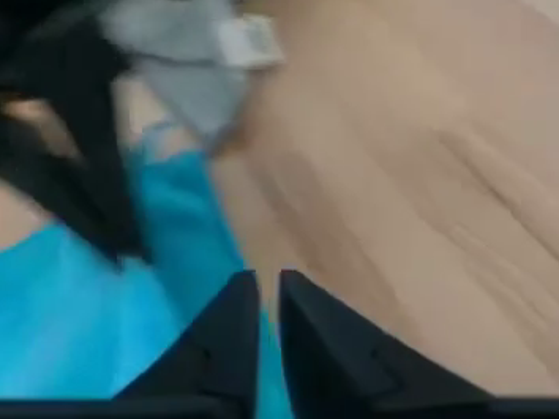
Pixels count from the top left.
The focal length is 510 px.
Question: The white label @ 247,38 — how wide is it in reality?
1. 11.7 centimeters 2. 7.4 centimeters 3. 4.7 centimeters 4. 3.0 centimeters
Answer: 4

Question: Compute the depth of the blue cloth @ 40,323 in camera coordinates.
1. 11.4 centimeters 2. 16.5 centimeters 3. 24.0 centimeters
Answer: 3

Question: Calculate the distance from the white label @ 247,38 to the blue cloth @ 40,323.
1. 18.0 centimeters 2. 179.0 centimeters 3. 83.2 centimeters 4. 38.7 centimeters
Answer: 1

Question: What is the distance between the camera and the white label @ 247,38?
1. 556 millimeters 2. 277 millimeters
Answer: 2

